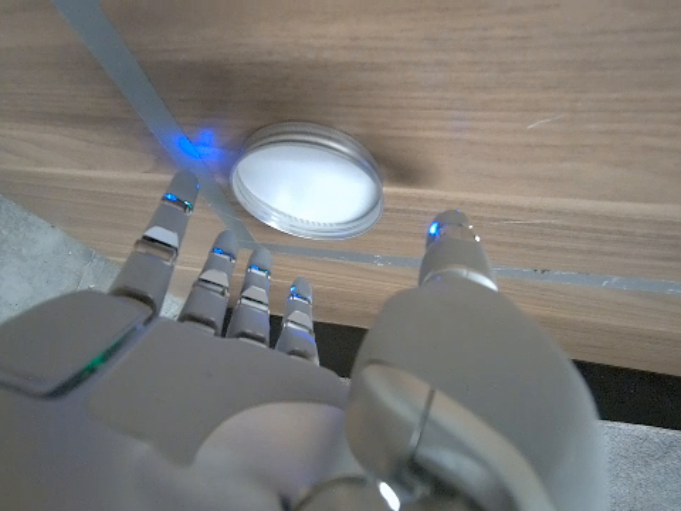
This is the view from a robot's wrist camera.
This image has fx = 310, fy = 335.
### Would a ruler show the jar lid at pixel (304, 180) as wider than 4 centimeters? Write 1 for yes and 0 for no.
1

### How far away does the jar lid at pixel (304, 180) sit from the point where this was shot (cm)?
16.9 centimeters

